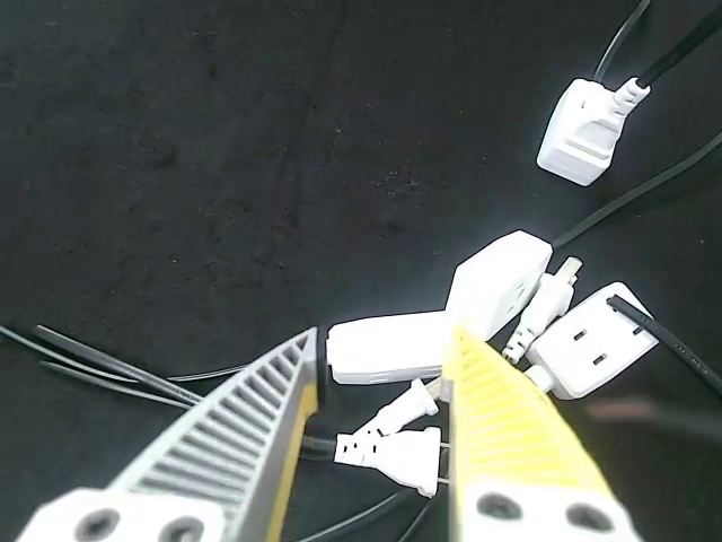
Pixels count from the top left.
Is the distance from the camera to pixel (x=656, y=99) greater than the distance to the long outlet block at (x=361, y=353)? Answer yes or no. -> yes
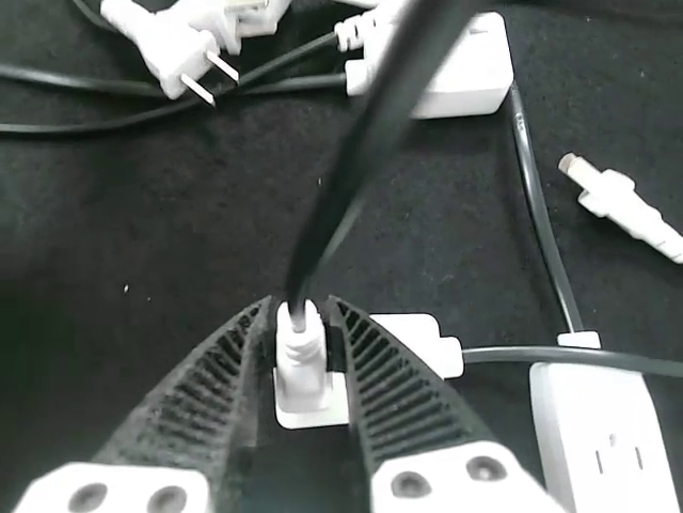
Is the distance from the camera to the white plug at (x=303, y=369) greater than the distance to pixel (x=543, y=200)? Answer yes or no. -> no
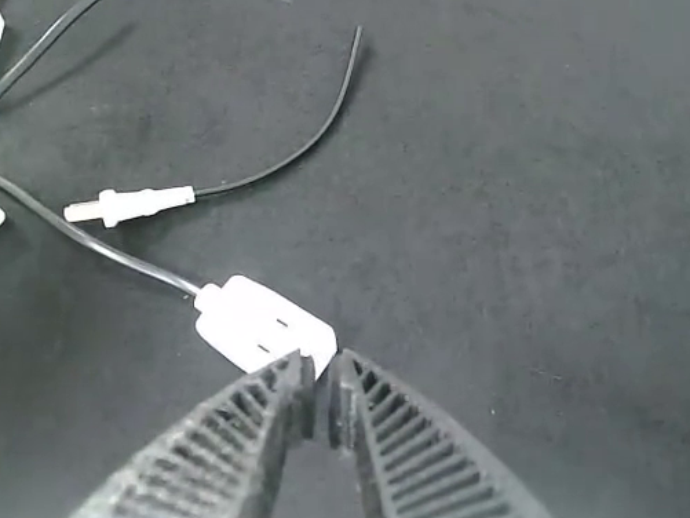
Is the distance from the camera to the matte black cloth at (x=584, y=150) greater than the distance to the smooth white rectangular socket at (x=265, y=327)? Answer yes or no. -> yes
